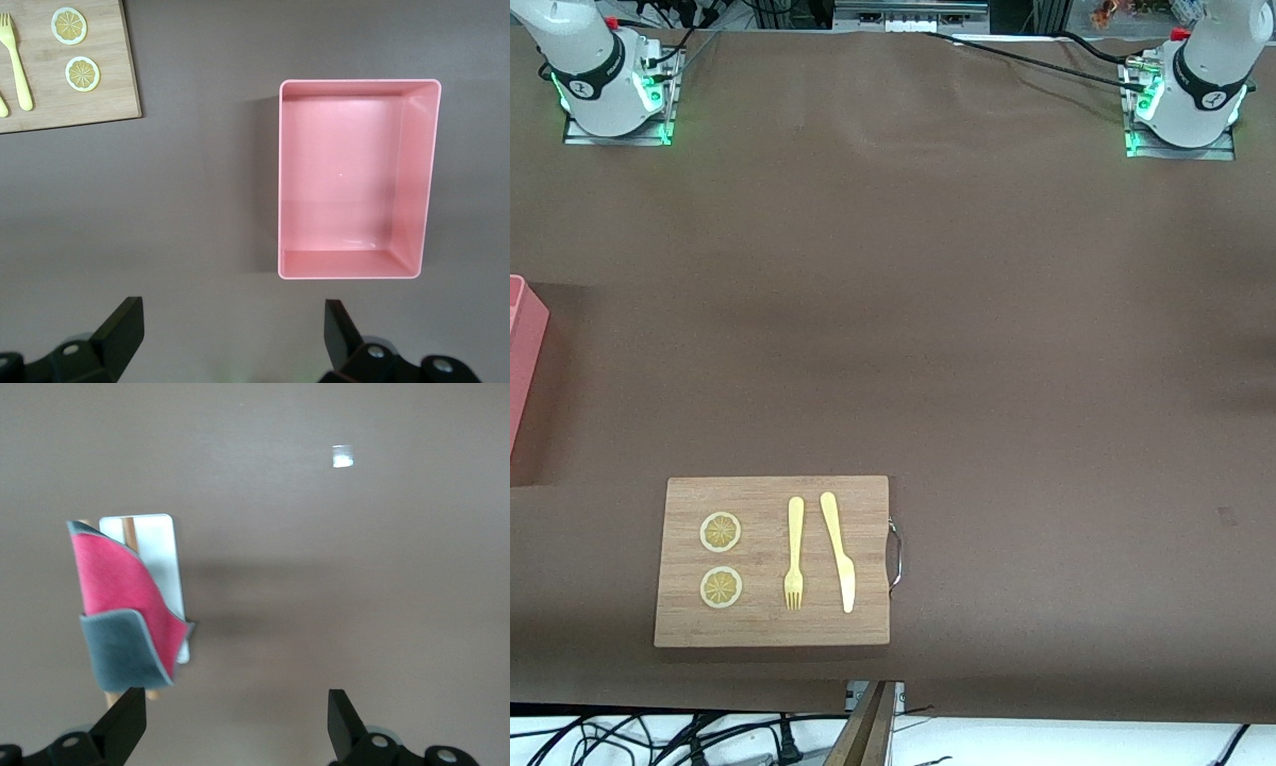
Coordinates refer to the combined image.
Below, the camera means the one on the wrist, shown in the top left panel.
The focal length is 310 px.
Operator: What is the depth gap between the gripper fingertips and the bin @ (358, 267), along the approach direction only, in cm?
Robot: 36.9 cm from the fingertips.
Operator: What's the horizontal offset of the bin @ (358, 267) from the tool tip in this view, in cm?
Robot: That's 19.5 cm right.
